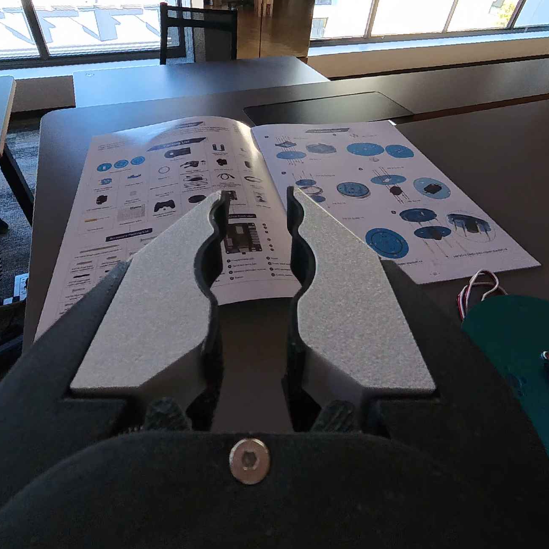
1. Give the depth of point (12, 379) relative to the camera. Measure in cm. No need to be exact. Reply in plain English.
The depth of point (12, 379) is 7 cm.
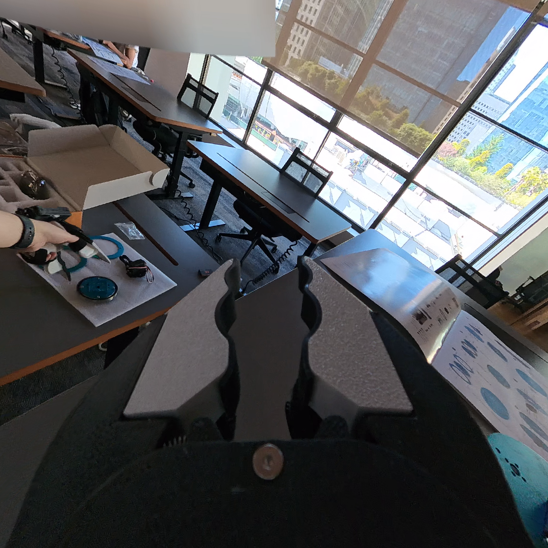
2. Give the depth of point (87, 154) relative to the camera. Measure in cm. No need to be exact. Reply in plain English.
The depth of point (87, 154) is 99 cm.
